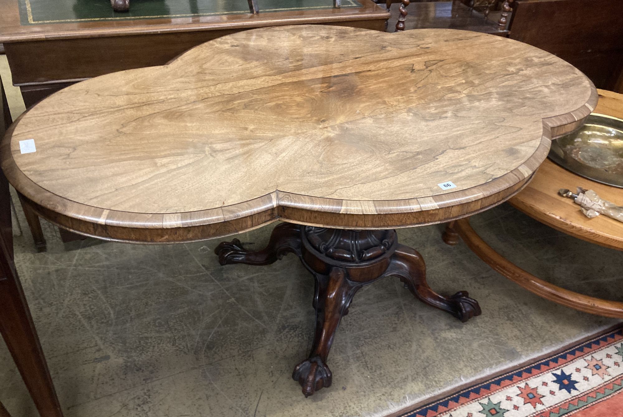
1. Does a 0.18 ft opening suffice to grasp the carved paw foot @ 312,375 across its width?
no
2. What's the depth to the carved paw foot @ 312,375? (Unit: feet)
5.7 ft
